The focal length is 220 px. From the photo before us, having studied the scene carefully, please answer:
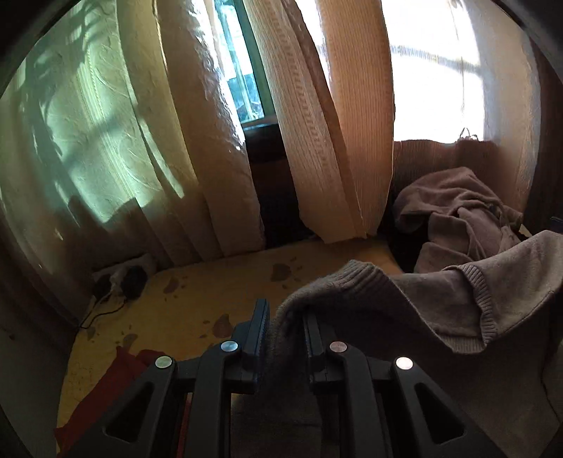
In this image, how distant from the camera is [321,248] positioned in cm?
39.2

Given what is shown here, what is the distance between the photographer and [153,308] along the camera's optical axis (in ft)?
1.193

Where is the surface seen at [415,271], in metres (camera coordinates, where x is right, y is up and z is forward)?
(0.196, -0.034, 0.281)

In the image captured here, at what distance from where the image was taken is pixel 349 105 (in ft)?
0.771

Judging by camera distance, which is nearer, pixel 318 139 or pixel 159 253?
pixel 318 139

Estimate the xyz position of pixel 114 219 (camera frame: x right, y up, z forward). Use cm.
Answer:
(-34.9, 6.1, 34.2)

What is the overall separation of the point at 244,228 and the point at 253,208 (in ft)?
0.138

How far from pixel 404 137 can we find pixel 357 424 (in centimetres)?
42.1

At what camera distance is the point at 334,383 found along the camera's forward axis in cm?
6.1

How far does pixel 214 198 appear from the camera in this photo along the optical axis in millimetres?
295

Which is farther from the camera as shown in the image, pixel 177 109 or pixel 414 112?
pixel 414 112

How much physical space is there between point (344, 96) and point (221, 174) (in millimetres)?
197

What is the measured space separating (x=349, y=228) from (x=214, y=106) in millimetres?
249

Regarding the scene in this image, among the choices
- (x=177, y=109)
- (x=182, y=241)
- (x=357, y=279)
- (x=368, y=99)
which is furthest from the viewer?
(x=182, y=241)

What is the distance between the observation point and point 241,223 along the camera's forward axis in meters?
0.351

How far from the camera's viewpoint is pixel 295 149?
0.807ft

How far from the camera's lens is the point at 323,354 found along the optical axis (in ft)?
0.226
